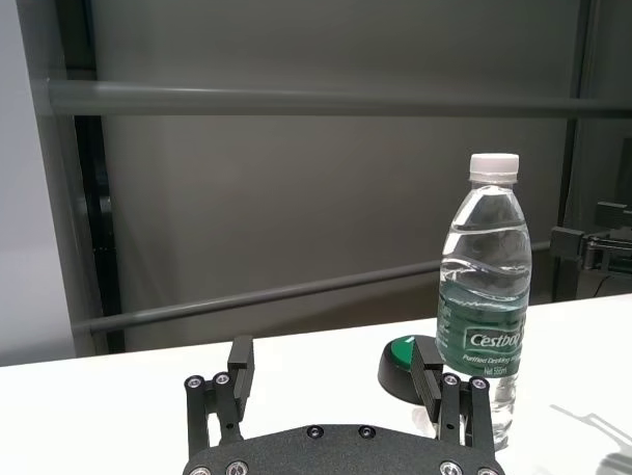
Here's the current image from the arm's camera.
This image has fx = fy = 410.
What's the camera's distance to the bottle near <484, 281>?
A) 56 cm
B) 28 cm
B)
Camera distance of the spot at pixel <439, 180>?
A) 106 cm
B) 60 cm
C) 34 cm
A)
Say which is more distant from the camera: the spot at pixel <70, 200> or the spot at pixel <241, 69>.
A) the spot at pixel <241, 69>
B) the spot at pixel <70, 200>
A)
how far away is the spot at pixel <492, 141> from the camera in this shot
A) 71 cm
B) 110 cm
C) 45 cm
B)
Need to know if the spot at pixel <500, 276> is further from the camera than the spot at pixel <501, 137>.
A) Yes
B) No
B)
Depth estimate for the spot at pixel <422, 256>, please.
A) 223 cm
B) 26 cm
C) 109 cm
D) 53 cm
C)
